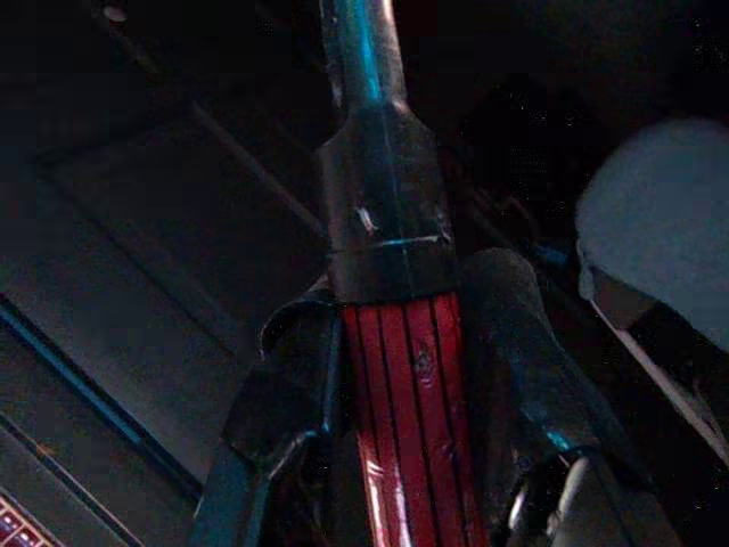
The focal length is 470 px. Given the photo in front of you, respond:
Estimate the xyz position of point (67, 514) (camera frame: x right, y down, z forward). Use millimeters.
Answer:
(-264, 213, 403)

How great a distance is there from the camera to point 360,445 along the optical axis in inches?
3.33

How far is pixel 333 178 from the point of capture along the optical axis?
0.08 m

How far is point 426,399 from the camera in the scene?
75 mm

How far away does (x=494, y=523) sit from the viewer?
0.06 meters

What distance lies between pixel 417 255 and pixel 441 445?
31mm

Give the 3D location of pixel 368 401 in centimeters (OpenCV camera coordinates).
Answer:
(0.0, 2.2, 7.9)

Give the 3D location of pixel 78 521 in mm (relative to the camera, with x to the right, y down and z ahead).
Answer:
(-255, 219, 403)

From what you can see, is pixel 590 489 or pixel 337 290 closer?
pixel 590 489

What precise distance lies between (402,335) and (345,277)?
13 mm

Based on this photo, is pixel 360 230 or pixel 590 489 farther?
pixel 360 230

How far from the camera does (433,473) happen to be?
0.251 ft

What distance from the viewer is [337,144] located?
7.7cm

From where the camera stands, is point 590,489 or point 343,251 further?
point 343,251

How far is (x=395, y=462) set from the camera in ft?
0.26

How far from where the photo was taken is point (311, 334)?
0.07 meters

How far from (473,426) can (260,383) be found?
0.112 feet

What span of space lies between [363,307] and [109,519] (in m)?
0.47

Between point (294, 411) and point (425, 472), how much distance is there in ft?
0.09

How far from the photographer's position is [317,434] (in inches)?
2.44
